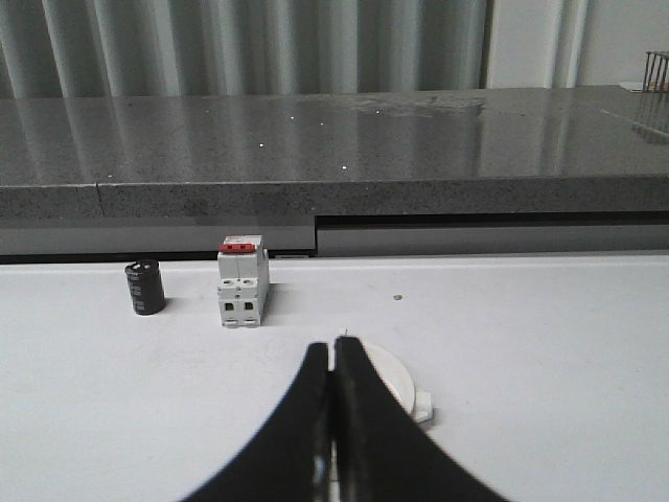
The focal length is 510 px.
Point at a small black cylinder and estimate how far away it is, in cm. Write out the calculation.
Pixel: (144, 282)
Endpoints: (140, 261), (152, 314)
Size in the image = √((152 - 140)² + (314 - 261)²) = 54 px
Real size ≈ 5.3 cm
Depth = focal length · real size / size in the image = 510 · 5.3 / 54 = 50.1 cm
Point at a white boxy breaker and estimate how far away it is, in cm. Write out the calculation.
Pixel: (243, 255)
Endpoints: (243, 235), (243, 325)
Size in the image = 325 - 235 = 90 px
Real size ≈ 8.3 cm
Depth = focal length · real size / size in the image = 510 · 8.3 / 90 = 47.0 cm
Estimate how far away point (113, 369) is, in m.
0.423
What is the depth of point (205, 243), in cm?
58.8
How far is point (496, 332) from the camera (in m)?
0.457
